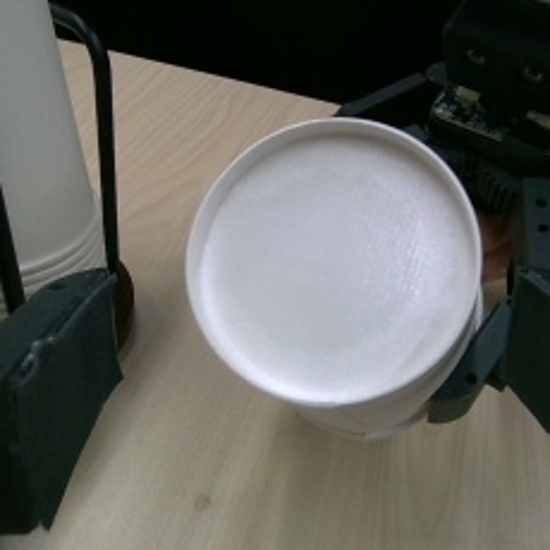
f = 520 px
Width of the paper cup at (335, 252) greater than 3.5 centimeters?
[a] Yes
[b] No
[a]
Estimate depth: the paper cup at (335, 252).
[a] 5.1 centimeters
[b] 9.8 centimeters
[b]
